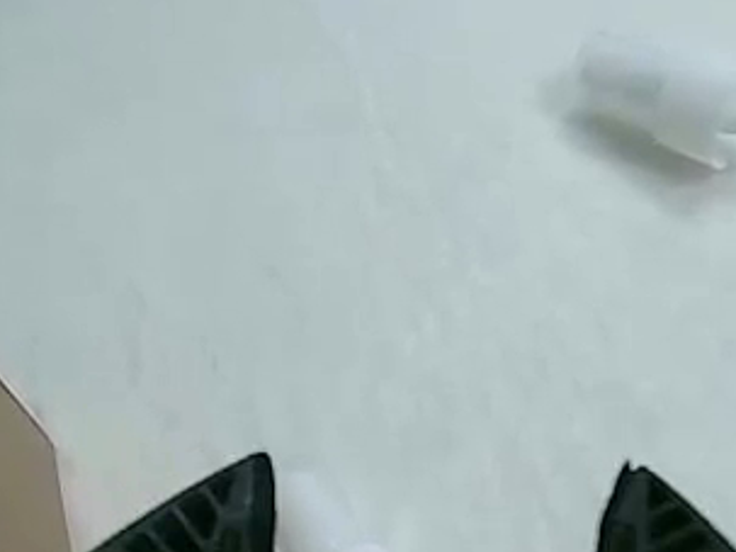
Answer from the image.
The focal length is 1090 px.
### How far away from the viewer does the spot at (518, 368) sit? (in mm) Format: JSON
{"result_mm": 258}

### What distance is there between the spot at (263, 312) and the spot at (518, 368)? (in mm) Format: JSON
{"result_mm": 69}

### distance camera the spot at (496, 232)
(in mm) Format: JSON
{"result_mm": 287}

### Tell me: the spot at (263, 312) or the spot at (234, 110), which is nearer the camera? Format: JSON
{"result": "spot at (263, 312)"}

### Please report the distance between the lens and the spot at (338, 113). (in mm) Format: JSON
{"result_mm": 328}

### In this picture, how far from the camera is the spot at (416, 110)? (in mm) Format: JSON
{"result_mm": 322}

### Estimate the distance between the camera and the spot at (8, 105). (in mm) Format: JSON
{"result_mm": 359}

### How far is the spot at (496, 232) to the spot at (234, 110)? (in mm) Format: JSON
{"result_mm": 97}

